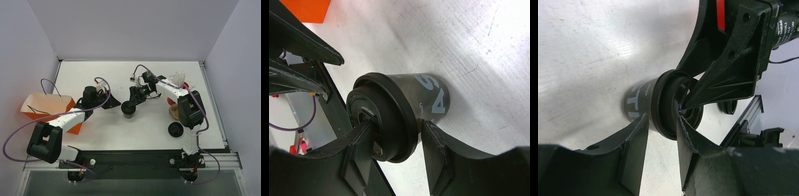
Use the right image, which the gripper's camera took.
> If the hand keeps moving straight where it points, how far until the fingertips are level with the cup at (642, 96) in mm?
Close to 51 millimeters.
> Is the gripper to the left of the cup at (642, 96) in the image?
No
